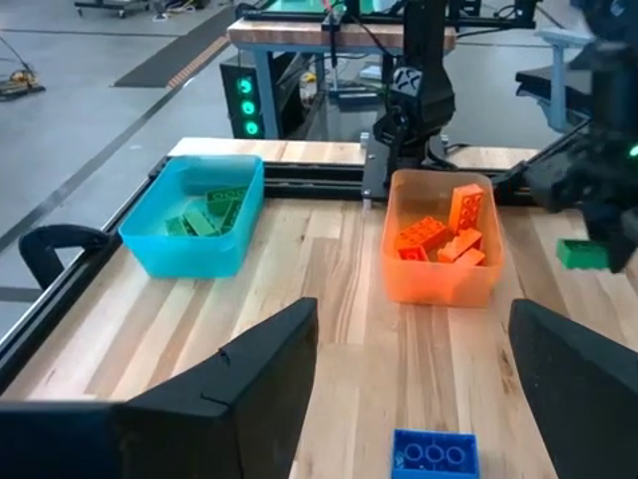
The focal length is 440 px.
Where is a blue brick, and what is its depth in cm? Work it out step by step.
Position in the image: (435, 454)
Opposite edges: (391, 455), (478, 455)
Size in pixels = 478 - 391 = 87 px
True size ~ 6.6 cm
Distance from the camera = focal length * true size / size in pixels = 440 * 6.6 / 87 = 33.4 cm
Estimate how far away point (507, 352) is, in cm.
42.9
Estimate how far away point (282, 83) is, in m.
2.039
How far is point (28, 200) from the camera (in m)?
2.207
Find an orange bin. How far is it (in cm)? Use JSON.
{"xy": [400, 273], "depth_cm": 44.8}
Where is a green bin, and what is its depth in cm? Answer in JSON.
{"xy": [153, 241], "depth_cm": 46.5}
